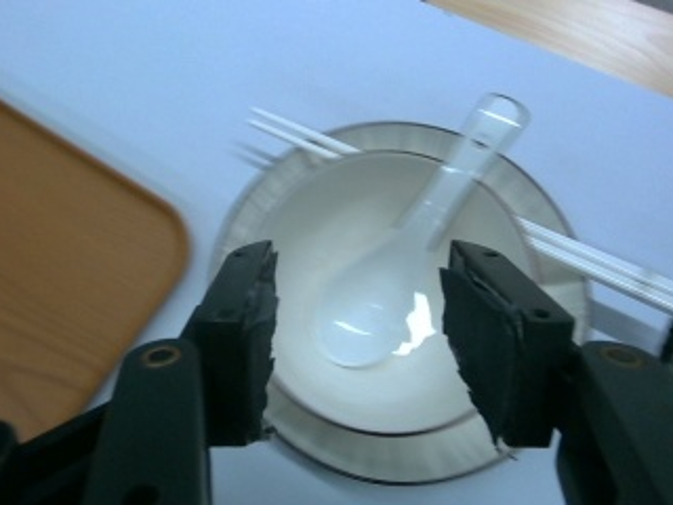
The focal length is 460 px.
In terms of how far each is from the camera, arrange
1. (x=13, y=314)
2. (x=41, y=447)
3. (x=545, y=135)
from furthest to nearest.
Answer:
1. (x=545, y=135)
2. (x=13, y=314)
3. (x=41, y=447)

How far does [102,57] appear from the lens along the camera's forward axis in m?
0.318

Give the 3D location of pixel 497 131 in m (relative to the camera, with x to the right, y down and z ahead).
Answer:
(0.063, -0.048, 0.182)

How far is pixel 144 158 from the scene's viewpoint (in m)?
0.288

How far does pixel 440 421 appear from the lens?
16.5cm

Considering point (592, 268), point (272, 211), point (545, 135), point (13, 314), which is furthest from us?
point (545, 135)

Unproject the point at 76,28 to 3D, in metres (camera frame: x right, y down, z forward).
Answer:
(-0.192, -0.166, 0.329)

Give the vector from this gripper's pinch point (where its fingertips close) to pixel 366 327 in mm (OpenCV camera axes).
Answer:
(10, 31, 116)

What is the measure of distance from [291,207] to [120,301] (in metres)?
0.122

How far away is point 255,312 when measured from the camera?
0.079 metres

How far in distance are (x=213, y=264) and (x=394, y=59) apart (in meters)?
0.183

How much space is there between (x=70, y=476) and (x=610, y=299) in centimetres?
26.3

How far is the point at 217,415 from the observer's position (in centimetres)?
7.6

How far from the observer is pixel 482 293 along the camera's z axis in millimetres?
84

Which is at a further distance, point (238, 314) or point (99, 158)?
point (99, 158)

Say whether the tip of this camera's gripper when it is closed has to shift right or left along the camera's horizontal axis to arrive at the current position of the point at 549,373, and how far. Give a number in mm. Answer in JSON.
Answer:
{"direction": "right", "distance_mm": 28}

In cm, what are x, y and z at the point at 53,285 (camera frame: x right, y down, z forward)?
(-16.1, 1.9, 25.3)

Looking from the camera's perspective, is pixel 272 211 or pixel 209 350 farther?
pixel 272 211

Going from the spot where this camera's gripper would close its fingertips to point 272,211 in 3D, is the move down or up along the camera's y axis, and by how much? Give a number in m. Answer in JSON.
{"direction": "up", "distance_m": 0.024}

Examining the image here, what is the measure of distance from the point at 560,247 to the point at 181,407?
218mm

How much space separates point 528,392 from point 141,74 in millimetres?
326

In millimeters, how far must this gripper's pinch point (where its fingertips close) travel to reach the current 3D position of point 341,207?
103

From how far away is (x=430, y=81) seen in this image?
0.996ft

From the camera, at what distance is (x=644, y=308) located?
247mm

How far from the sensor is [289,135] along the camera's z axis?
0.927ft

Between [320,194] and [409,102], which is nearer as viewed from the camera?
[320,194]

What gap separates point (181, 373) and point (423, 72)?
11.40 inches
